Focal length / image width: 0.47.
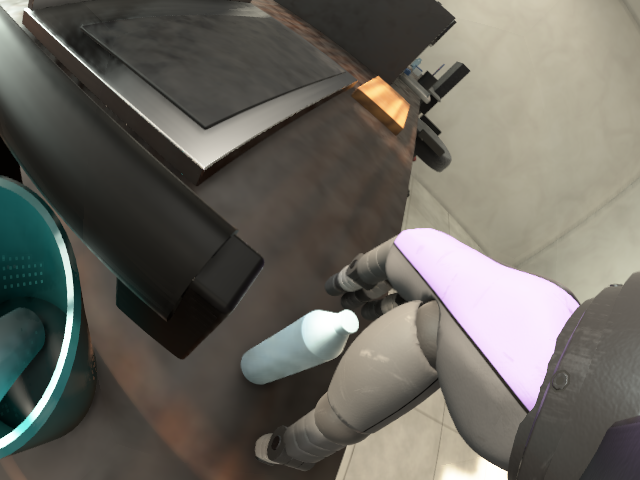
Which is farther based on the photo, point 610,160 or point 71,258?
point 610,160

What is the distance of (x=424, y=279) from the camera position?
0.09 metres

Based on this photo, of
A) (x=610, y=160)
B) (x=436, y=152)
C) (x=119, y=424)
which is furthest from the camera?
(x=610, y=160)

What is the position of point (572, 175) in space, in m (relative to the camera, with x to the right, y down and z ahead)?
(2.731, -0.698, 2.406)

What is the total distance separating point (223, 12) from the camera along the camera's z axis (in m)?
0.43

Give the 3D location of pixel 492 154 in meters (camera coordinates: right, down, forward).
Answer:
(1.776, -0.880, 2.671)

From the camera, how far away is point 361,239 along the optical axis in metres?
0.32

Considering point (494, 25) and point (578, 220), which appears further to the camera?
point (578, 220)

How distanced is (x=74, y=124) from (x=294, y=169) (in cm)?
27.4

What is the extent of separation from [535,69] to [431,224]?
1.90 meters

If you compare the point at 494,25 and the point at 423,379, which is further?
the point at 494,25

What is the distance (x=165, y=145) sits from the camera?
0.21m

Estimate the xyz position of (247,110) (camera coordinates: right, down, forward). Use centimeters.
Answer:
(-7.5, -13.3, 28.5)

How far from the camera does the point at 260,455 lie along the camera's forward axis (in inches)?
4.44

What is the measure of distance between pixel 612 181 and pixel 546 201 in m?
0.93

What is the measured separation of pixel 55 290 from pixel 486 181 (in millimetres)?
3417

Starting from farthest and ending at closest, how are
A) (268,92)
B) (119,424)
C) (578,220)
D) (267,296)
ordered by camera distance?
(578,220)
(268,92)
(267,296)
(119,424)

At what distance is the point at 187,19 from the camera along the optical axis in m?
0.33

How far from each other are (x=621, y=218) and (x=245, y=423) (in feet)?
12.50

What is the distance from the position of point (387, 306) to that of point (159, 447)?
15.9cm

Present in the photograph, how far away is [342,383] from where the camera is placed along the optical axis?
86mm

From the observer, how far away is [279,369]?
14.3cm

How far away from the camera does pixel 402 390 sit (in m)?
0.07
